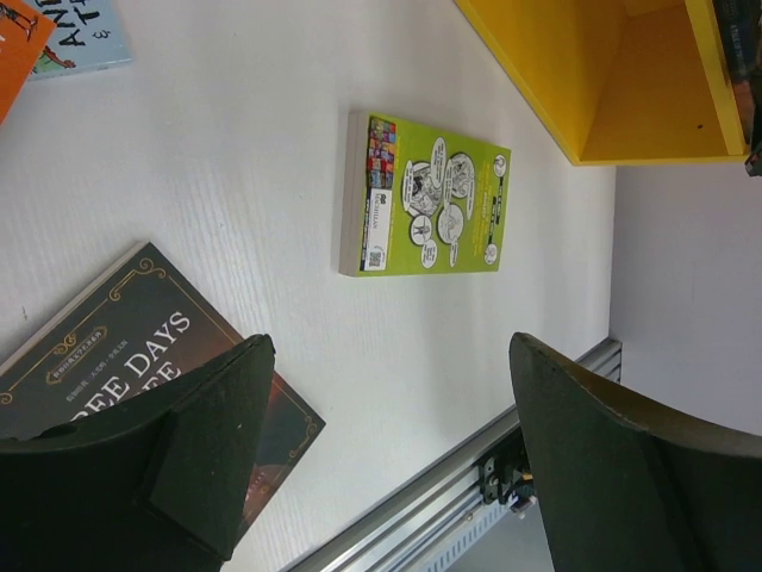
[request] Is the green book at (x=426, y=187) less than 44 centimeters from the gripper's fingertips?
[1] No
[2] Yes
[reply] 2
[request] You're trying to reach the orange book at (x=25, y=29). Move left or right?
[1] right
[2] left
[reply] 2
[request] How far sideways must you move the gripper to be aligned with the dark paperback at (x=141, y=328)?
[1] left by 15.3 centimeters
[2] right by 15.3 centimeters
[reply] 1
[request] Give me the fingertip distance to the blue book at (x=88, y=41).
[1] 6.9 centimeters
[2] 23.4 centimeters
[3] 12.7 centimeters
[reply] 2
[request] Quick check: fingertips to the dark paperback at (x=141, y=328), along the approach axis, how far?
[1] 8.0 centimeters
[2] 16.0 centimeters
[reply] 1
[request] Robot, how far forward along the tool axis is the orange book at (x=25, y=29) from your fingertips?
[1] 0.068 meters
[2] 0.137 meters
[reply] 2
